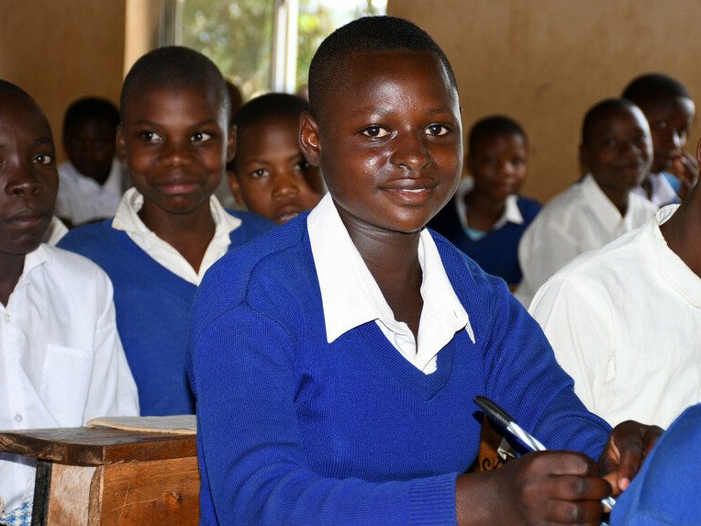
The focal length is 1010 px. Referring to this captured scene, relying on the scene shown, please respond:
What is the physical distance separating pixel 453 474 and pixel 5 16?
7.39 meters

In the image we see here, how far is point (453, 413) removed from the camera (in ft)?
4.84

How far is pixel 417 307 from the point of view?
1.58m

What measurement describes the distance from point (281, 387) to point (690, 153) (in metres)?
5.31

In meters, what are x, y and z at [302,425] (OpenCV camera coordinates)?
(-0.07, 0.22, 1.38)

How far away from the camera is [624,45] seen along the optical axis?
649cm

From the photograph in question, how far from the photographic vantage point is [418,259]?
5.38 ft

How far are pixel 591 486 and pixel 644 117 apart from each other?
3.90m

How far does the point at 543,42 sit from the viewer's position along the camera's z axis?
668 cm

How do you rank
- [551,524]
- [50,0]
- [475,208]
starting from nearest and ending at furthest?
[551,524] < [475,208] < [50,0]

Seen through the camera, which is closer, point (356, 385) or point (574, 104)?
point (356, 385)

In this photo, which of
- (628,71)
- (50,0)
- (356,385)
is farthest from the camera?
(50,0)

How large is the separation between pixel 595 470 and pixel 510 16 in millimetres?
5929

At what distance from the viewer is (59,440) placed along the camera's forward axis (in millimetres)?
1512

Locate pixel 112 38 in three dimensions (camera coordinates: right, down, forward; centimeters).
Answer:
(-178, -168, 747)

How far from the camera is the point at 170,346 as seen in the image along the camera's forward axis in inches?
98.0

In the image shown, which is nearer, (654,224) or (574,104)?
(654,224)

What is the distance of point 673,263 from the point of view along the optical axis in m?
1.86

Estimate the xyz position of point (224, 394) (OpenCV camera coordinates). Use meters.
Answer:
(-0.16, 0.17, 1.30)

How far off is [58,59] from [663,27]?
447cm

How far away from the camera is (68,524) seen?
156 cm

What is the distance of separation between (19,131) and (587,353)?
4.39ft

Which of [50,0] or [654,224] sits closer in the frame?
[654,224]
